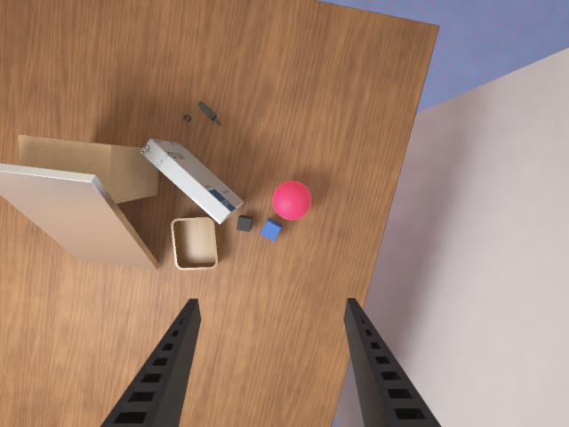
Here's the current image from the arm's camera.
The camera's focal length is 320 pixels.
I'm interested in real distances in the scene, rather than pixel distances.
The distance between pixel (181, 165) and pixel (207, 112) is 113mm.
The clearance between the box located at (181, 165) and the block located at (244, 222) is 8mm.
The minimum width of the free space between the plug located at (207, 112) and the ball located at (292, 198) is 124mm.
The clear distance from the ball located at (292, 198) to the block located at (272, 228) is 15mm.
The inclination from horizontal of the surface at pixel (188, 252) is 0 degrees.
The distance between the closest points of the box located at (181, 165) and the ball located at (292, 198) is 46mm.
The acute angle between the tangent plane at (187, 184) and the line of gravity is 90 degrees.
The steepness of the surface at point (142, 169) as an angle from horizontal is 90 degrees.
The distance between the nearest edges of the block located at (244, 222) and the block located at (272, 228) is 17mm.
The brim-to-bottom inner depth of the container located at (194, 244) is 22mm.
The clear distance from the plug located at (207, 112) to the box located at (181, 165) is 58mm.
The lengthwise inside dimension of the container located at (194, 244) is 73mm.
